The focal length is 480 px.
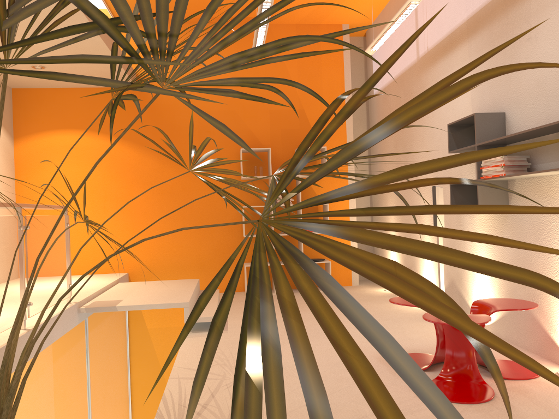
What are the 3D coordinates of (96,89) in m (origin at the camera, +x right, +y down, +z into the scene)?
(-2.54, -1.68, 6.74)

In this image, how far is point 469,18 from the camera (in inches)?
171

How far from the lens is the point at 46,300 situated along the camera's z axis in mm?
3822

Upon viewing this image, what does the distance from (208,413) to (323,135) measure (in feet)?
7.37

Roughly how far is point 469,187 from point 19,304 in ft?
12.2

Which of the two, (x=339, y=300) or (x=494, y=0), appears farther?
(x=494, y=0)

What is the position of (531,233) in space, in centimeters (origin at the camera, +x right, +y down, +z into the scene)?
(186, 18, 357)

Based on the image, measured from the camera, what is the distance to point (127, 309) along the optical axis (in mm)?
4524

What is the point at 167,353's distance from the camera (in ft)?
22.3

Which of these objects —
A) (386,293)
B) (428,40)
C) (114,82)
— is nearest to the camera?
(114,82)

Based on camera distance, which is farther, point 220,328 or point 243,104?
point 243,104

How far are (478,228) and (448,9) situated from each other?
2.17 metres

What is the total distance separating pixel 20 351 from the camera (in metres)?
3.24

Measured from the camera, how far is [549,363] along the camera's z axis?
3356 millimetres

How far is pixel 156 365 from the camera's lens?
6.79 meters

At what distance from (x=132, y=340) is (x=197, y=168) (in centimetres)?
501

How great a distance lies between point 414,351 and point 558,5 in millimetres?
2636

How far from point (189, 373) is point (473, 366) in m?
1.90

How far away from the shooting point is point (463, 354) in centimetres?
308

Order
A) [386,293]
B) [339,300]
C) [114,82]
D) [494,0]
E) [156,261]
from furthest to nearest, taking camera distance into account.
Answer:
[156,261], [386,293], [494,0], [114,82], [339,300]

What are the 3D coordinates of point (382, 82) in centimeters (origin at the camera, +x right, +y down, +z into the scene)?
(144, -179, 679)

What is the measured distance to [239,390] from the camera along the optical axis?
0.76 metres

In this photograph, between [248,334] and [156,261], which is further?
[156,261]
